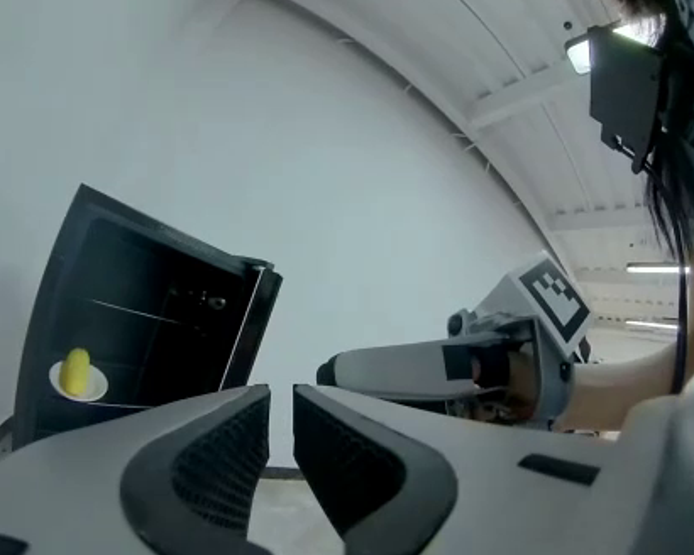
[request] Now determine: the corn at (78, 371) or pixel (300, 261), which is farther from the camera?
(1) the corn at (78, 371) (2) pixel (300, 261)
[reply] (2)
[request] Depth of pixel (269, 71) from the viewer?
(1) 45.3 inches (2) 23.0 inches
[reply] (1)
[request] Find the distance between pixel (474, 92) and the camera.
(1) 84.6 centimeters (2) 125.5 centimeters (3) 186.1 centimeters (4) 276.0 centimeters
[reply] (3)
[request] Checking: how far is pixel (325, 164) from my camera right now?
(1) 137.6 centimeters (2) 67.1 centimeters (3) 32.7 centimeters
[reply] (1)
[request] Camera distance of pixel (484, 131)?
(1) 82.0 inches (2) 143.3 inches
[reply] (1)
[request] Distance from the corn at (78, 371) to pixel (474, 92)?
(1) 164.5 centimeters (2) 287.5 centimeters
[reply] (2)
